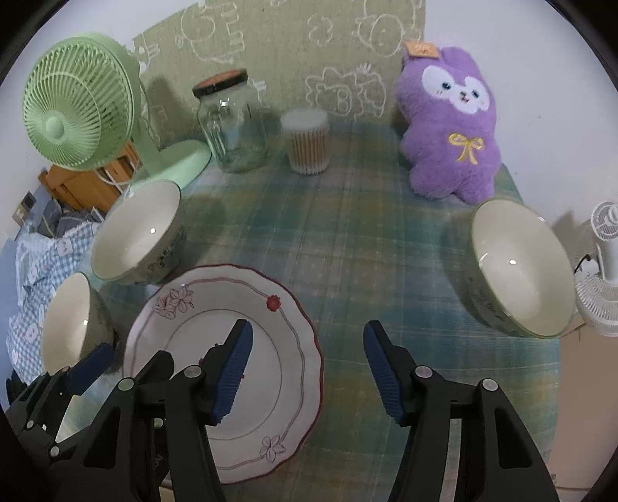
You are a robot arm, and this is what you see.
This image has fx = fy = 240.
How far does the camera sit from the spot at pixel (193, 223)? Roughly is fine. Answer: 275 millimetres
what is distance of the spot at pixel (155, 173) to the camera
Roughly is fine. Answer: 323 millimetres
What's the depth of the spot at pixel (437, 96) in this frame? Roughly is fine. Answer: 184 millimetres
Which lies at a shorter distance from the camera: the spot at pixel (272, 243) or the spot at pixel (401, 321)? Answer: the spot at pixel (401, 321)
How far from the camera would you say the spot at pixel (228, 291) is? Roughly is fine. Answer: 192 millimetres
